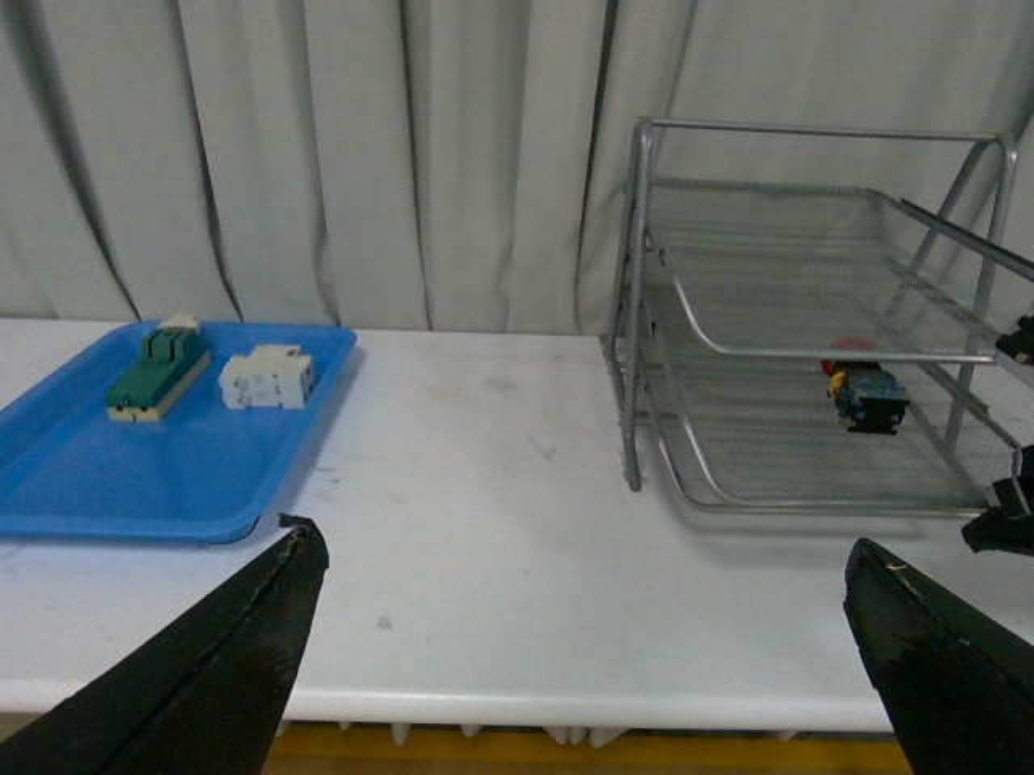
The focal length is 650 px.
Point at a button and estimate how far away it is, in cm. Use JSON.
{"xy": [863, 394], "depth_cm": 51.8}
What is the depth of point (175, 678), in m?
0.067
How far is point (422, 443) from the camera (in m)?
0.578
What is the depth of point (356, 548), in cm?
46.2
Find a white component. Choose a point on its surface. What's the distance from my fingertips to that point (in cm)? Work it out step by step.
Where the fingertips would meet: pixel (573, 532), depth ≈ 10.2 cm
White component: pixel (265, 377), depth ≈ 61.1 cm
Forward = object depth - fingertip depth = 61.1 - 10.2 = 50.9 cm
Right of the fingertips ≈ -24.7 cm
Down from the fingertips ≈ -4.0 cm
Straight-line distance = sqrt(forward^2 + right^2 + down^2) = sqrt(50.9^2 + (-24.7)^2 + (-4.0)^2) = 56.7 cm
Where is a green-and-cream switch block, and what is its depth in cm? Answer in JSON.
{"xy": [157, 367], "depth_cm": 64.0}
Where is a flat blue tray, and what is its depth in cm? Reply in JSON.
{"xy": [97, 470], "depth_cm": 53.6}
